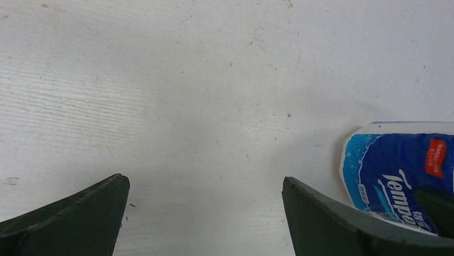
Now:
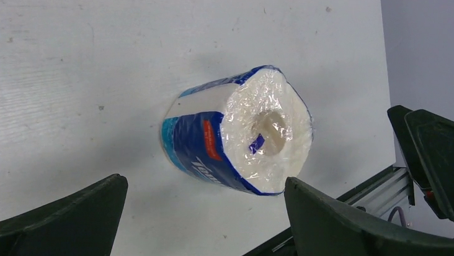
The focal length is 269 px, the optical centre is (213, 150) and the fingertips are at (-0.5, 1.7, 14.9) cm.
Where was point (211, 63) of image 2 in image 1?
[370, 110]
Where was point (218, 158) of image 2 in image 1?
[439, 175]
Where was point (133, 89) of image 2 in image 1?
[313, 109]
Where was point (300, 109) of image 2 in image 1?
out of view
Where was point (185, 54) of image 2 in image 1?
[354, 96]
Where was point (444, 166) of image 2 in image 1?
out of view
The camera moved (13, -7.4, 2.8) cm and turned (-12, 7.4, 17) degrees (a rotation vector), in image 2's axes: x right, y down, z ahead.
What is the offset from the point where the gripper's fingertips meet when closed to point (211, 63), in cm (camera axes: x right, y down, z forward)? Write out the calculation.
Match in image 1: (370, 110)
Lens distortion: small
Corrected for the turn = (370, 110) rotated by (12, -7.4, -17) degrees = (309, 14)
Shift in x = 309 - 211 = 98 px
Pixels from centre = 309 - 213 = 96 px
Depth = (focal length × move right - pixels from centre × move ahead) / shift = (269 × 13 - 96 × 2.8) / 98 = (3497 - 268.8) / 98 = 3228.2 / 98 = 32.9 cm
Right of the camera = (x - centre x) × depth / focal length = (211 - 213) × 32.9 / 269 = -0.2 cm
Down from the camera = (y - centre y) × depth / focal length = (63 - 150) × 32.9 / 269 = -10.6 cm
Offset = (right, down, depth) - fingertips = (-0.2, -10.6, 32.9) - (-0.5, 1.7, 14.9) = (0.3, -12.3, 18.0) cm
Is that point where the fingertips would close? no
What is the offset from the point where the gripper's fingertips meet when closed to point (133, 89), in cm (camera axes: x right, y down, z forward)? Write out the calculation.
Match in image 1: (313, 109)
Lens distortion: small
Corrected for the turn = (313, 109) rotated by (12, -7.4, -17) degrees = (256, 28)
Shift in x = 256 - 133 = 123 px
Pixels from centre = 256 - 213 = 43 px
Depth = (focal length × move right - pixels from centre × move ahead) / shift = (269 × 13 - 43 × 2.8) / 123 = (3497 - 120.4) / 123 = 3376.6 / 123 = 27.5 cm
Right of the camera = (x - centre x) × depth / focal length = (133 - 213) × 27.5 / 269 = -8.2 cm
Down from the camera = (y - centre y) × depth / focal length = (89 - 150) × 27.5 / 269 = -6.2 cm
Offset = (right, down, depth) - fingertips = (-8.2, -6.2, 27.5) - (-0.5, 1.7, 14.9) = (-7.7, -7.9, 12.6) cm
Is that point where the fingertips would close? no
